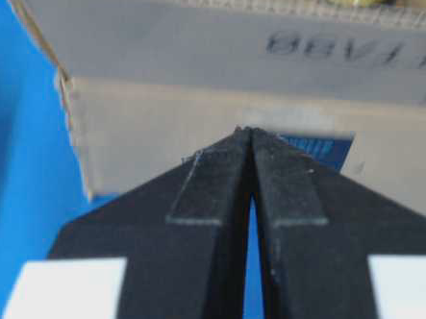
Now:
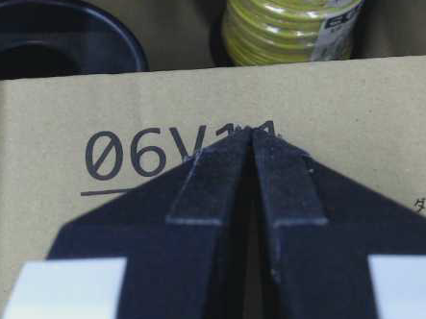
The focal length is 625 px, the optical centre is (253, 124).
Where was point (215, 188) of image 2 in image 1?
on the gripper
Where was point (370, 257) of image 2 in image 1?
on the gripper
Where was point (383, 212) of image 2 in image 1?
on the gripper
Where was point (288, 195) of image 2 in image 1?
on the gripper
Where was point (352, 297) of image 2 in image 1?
on the gripper
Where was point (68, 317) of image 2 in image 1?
on the gripper
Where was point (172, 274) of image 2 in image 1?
on the gripper
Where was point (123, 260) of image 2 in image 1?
on the gripper
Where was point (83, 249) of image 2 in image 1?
on the gripper
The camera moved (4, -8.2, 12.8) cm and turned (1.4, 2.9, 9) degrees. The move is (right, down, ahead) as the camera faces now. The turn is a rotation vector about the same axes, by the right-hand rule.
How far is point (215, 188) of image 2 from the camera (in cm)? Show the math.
In image 1: it moves with the camera, so can't triangulate
Depth ≈ 11.0 cm
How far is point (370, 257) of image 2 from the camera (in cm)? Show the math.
In image 1: it moves with the camera, so can't triangulate
Depth ≈ 8.4 cm
